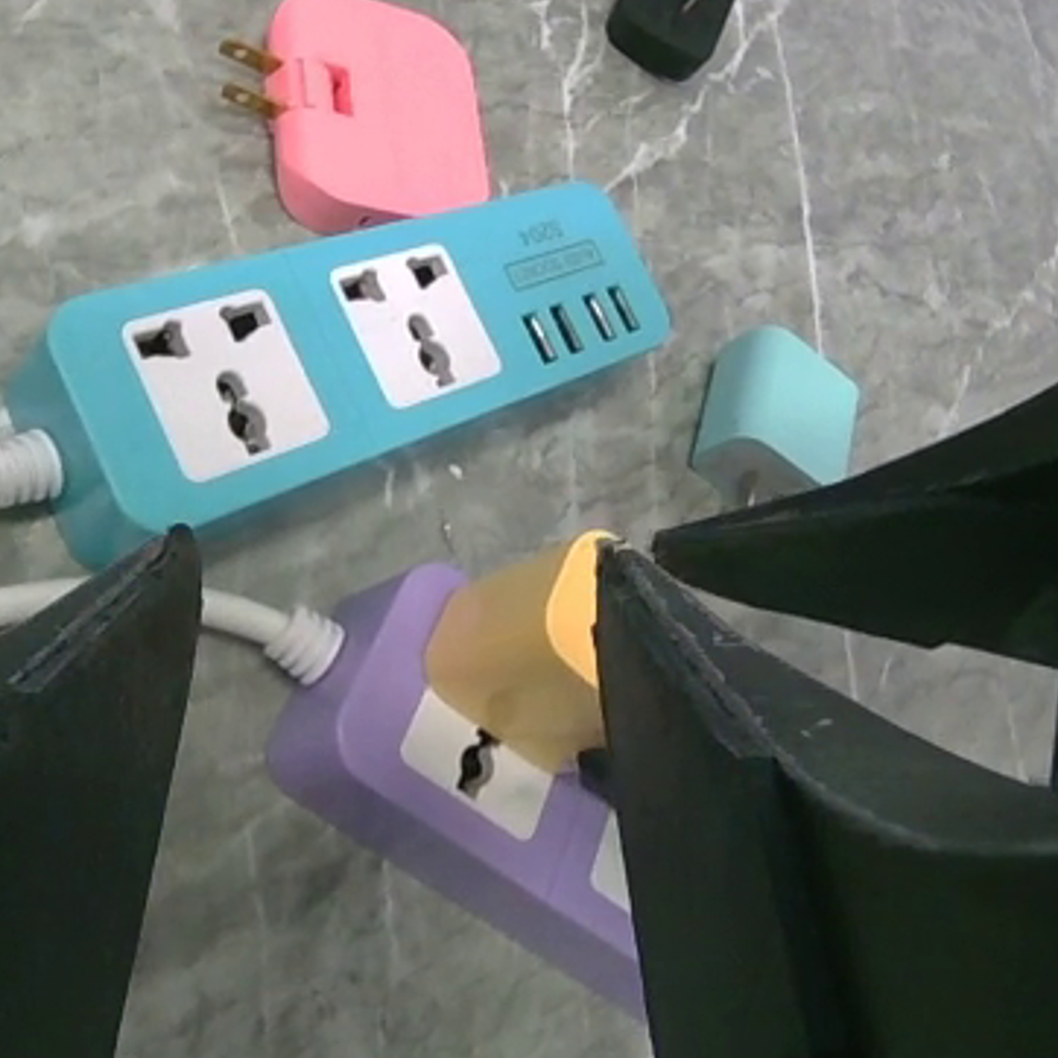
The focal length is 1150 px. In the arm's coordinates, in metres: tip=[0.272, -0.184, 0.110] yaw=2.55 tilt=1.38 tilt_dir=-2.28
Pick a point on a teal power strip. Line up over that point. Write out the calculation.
Teal power strip: pixel (200, 393)
Where the gripper would land: (143, 708)
Gap right in the image ≈ -0.008 m (measured parallel to the ground, though from here the point appears right of the landing spot)
Gap up in the image ≈ 0.053 m
Image right, in the arm's axes = (cos(yaw), sin(yaw)) = (cos(2.55), sin(2.55)) = (-0.830, 0.558)
Image up, in the arm's axes = (-sin(yaw), cos(yaw)) = (-0.558, -0.830)
Move = gap right × image right + gap up × image up = -0.008 × (-0.830, 0.558) + 0.053 × (-0.558, -0.830) = (-0.023, -0.048) m
Target = tip + move = (0.272, -0.184) + (-0.023, -0.048) = (0.249, -0.232) m
Length of the move = √((-0.023)² + (-0.048)²) = 0.053 m
Lined up before the move (within 0.02 m)? 0.053 ≥ 0.02, so no
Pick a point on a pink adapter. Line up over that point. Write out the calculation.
Pink adapter: pixel (369, 86)
Where the gripper would land: (143, 708)
Gap right in the image ≈ 0.029 m
Gap up in the image ≈ 0.157 m
Image right, in the arm's axes = (cos(yaw), sin(yaw)) = (cos(2.55), sin(2.55)) = (-0.830, 0.558)
Image up, in the arm's axes = (-sin(yaw), cos(yaw)) = (-0.558, -0.830)
Move = gap right × image right + gap up × image up = 0.029 × (-0.830, 0.558) + 0.157 × (-0.558, -0.830) = (-0.112, -0.114) m
Target = tip + move = (0.272, -0.184) + (-0.112, -0.114) = (0.160, -0.298) m
Length of the move = √((-0.112)² + (-0.114)²) = 0.160 m
Lined up before the move (within 0.02 m)? 0.160 ≥ 0.02, so no
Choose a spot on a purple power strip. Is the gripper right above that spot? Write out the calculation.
Purple power strip: pixel (545, 884)
Where the gripper would land: (143, 708)
Gap right in the image ≈ 0.074 m
Gap up in the image ≈ -0.030 m
Image right, in the arm's axes = (cos(yaw), sin(yaw)) = (cos(2.55), sin(2.55)) = (-0.830, 0.558)
Image up, in the arm's axes = (-sin(yaw), cos(yaw)) = (-0.558, -0.830)
Move = gap right × image right + gap up × image up = 0.074 × (-0.830, 0.558) + (-0.030) × (-0.558, -0.830) = (-0.045, 0.066) m
Target = tip + move = (0.272, -0.184) + (-0.045, 0.066) = (0.227, -0.118) m
Length of the move = √((-0.045)² + 0.066²) = 0.080 m
Lined up (within 0.02 m)? 0.080 ≥ 0.02, so no
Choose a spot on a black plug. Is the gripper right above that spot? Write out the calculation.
Black plug: pixel (667, 16)
Where the gripper would land: (143, 708)
Gap right in the image ≈ 0.131 m
Gap up in the image ≈ 0.234 m
Image right, in the arm's axes = (cos(yaw), sin(yaw)) = (cos(2.55), sin(2.55)) = (-0.830, 0.558)
Image up, in the arm's axes = (-sin(yaw), cos(yaw)) = (-0.558, -0.830)
Move = gap right × image right + gap up × image up = 0.131 × (-0.830, 0.558) + 0.234 × (-0.558, -0.830) = (-0.239, -0.121) m
Target = tip + move = (0.272, -0.184) + (-0.239, -0.121) = (0.033, -0.305) m
Length of the move = √((-0.239)² + (-0.121)²) = 0.268 m
Lined up (within 0.02 m)? 0.268 ≥ 0.02, so no
